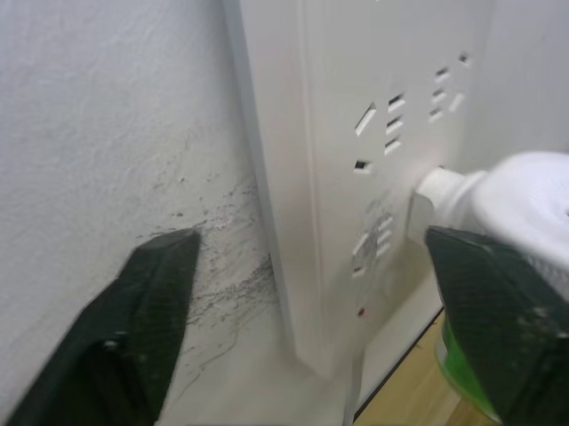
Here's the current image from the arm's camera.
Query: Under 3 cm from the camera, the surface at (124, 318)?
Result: Nope
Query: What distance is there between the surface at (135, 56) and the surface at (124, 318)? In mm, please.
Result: Around 50 mm
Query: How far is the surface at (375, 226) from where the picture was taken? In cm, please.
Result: Around 11.7 cm
